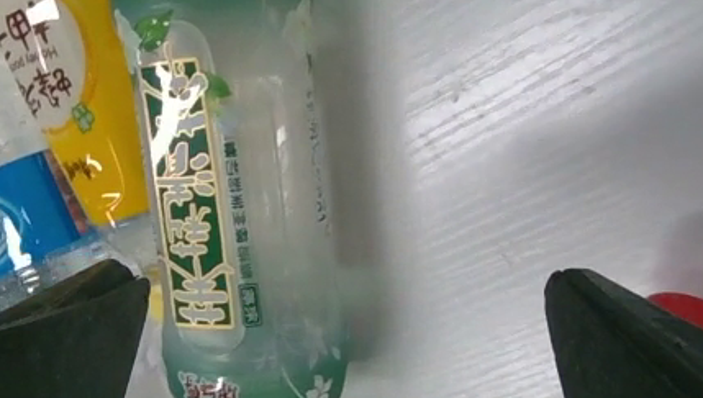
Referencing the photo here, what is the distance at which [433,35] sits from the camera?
230 millimetres

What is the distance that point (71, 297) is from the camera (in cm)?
11.7

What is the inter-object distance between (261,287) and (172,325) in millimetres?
34

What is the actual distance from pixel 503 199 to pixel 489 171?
1.0 centimetres

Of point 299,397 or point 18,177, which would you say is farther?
point 18,177

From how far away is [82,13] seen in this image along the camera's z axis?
23.6 cm

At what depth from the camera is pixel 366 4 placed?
0.240 m

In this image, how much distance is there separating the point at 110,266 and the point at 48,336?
1.24 inches

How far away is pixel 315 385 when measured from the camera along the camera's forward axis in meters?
0.231

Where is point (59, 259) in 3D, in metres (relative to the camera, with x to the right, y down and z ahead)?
(-0.116, 0.024, 0.282)

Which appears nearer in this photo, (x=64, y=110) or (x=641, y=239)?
(x=641, y=239)

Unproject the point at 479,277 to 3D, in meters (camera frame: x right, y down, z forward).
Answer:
(0.043, 0.027, 0.241)

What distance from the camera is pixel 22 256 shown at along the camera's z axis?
277mm

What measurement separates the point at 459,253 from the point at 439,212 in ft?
0.051

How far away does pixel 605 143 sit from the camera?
21.0 cm

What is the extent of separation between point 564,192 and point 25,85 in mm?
188

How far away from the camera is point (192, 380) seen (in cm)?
22.8

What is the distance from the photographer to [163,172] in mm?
219

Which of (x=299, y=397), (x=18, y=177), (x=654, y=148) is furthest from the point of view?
(x=18, y=177)

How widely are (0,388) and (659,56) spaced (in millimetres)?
181

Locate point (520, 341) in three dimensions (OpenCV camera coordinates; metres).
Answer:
(0.057, 0.048, 0.238)

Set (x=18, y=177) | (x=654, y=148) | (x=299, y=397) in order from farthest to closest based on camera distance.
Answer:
(x=18, y=177) → (x=299, y=397) → (x=654, y=148)

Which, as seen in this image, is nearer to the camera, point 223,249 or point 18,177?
point 223,249
